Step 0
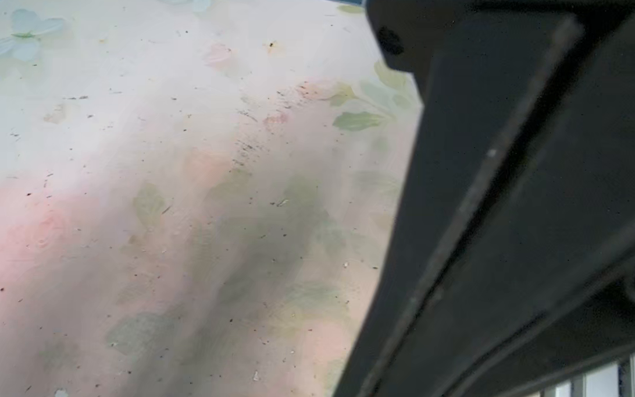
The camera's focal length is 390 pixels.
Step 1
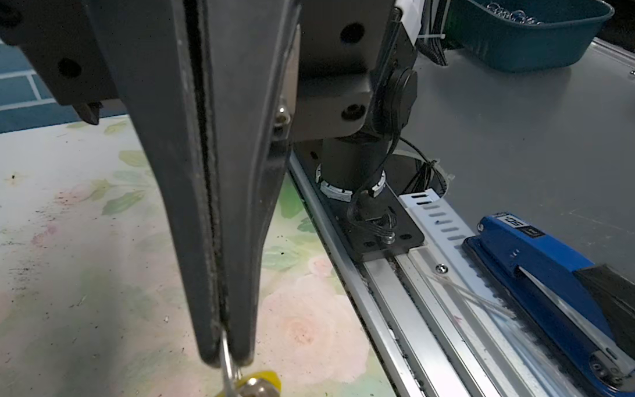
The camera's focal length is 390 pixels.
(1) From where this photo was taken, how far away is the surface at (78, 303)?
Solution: Approximately 295 mm.
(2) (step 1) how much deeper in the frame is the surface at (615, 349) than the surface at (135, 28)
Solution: About 206 mm.
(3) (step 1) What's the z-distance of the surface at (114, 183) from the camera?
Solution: Looks like 424 mm.
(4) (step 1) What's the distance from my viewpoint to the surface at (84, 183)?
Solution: Somewhere near 420 mm.
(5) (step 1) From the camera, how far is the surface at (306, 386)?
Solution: That's 262 mm.
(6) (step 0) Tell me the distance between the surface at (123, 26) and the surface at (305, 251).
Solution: Around 391 mm, point to point.
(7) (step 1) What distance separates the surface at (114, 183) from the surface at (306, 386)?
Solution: About 311 mm, straight-line.
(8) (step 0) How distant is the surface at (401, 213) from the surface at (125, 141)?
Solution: Best guess: 384 mm.
